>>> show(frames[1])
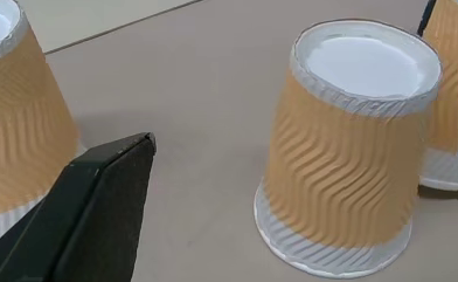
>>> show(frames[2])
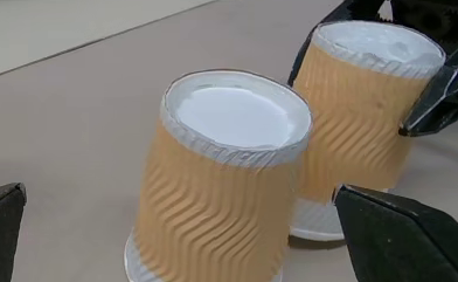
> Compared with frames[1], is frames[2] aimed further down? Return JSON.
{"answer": "no"}
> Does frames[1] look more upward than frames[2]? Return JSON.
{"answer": "no"}
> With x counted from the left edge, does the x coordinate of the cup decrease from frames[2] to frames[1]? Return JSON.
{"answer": "no"}
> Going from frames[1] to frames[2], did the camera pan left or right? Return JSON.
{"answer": "right"}
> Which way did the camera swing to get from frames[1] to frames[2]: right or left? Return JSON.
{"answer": "right"}
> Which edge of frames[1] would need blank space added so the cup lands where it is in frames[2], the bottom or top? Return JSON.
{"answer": "top"}
